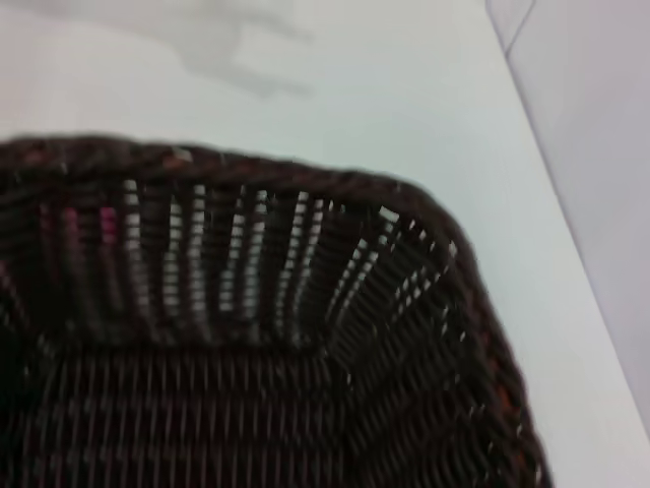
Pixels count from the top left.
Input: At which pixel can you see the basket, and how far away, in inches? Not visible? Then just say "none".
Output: (253, 366), 13.4 inches
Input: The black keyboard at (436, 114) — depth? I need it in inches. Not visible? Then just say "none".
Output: none
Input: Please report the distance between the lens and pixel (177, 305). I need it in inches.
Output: 12.8
